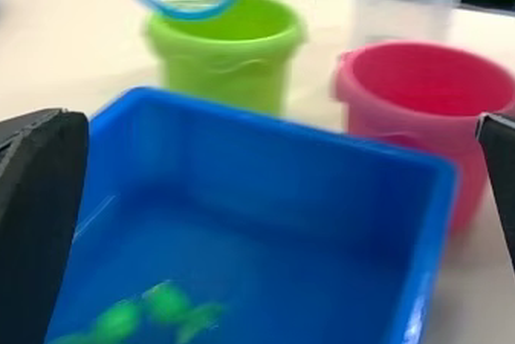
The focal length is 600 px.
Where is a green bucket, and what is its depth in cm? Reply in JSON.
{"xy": [228, 58], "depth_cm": 40.9}
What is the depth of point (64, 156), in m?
0.088
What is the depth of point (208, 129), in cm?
35.6
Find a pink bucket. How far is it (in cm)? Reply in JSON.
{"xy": [411, 94], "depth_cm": 43.2}
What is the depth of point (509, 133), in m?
0.092
